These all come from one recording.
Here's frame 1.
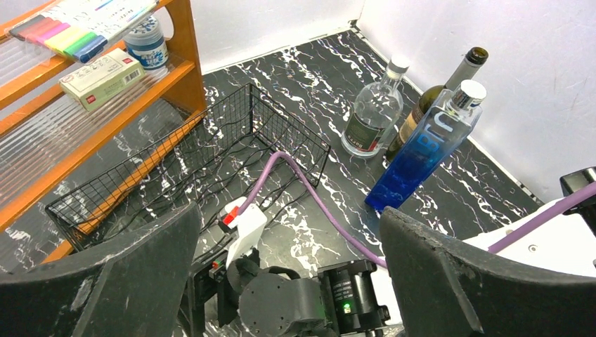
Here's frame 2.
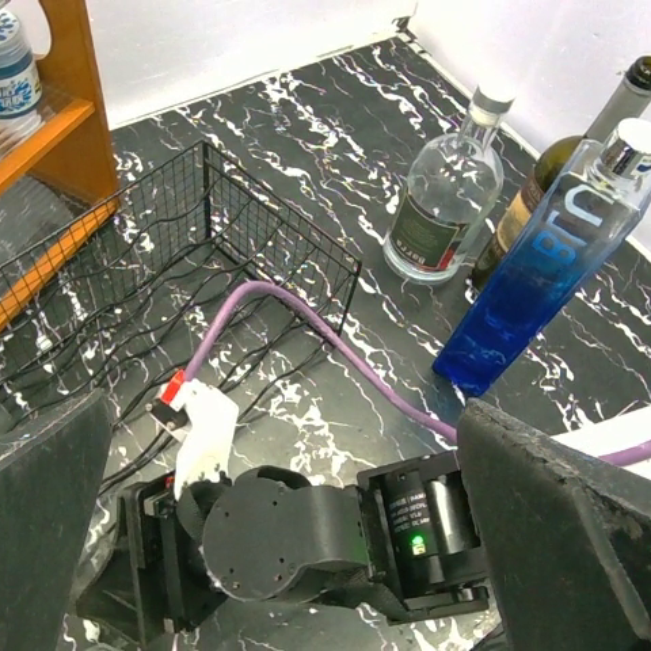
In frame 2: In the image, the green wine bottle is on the right.
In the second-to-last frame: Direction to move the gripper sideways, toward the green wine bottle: right.
